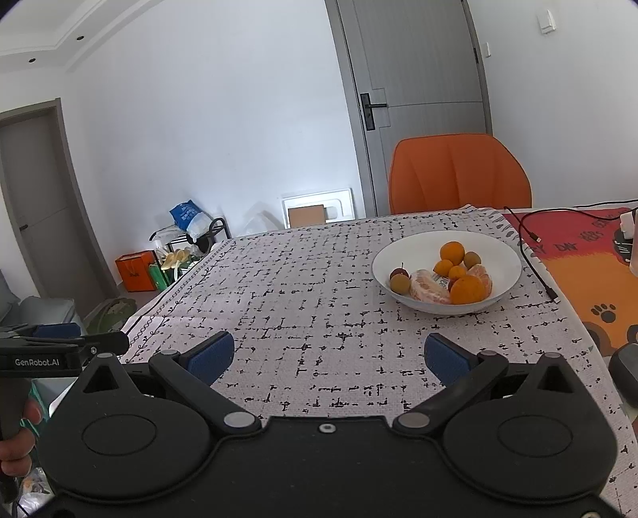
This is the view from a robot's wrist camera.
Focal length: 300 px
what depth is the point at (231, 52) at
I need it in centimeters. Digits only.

152.6

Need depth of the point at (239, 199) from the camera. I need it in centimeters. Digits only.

201.0

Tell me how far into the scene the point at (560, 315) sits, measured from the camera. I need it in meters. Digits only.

0.271

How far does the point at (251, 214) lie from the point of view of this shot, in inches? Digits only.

80.5

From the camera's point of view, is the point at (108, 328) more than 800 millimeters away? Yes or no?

Yes.

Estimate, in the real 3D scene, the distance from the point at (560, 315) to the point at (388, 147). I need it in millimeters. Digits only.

1622

